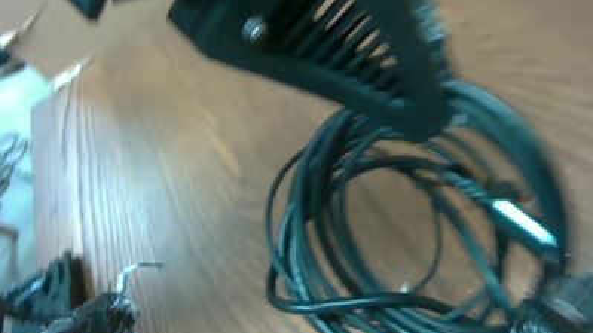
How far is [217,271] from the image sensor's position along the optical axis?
45.5cm

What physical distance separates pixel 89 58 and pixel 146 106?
0.805 feet

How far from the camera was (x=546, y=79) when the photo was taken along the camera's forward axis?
403 mm

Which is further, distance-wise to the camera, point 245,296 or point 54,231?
point 54,231

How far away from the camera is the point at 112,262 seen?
1.739 feet

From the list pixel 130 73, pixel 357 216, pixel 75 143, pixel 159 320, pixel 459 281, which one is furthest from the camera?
pixel 130 73

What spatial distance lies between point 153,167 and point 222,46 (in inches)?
18.59

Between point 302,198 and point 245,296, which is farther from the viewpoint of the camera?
point 245,296

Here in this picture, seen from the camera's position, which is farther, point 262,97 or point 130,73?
point 130,73

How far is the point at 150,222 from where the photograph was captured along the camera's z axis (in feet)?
1.761

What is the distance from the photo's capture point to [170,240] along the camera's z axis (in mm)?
508

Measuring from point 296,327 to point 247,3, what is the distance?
0.306 m

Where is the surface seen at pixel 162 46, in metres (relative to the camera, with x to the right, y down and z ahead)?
(-0.207, -0.187, 0.757)

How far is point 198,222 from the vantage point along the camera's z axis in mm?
502

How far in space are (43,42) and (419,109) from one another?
0.820 metres

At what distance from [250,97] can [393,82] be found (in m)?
0.452

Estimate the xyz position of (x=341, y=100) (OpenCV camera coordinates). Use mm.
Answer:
(14, -21, 148)

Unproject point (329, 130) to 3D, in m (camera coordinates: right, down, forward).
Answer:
(0.012, -0.013, 0.168)

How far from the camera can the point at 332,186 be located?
17.6 centimetres

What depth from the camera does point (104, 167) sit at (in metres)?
0.640

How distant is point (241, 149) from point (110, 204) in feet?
0.592

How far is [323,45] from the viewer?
14.1cm

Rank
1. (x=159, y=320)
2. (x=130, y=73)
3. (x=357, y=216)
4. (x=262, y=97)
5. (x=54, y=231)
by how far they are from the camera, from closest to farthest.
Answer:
(x=357, y=216) < (x=159, y=320) < (x=262, y=97) < (x=54, y=231) < (x=130, y=73)
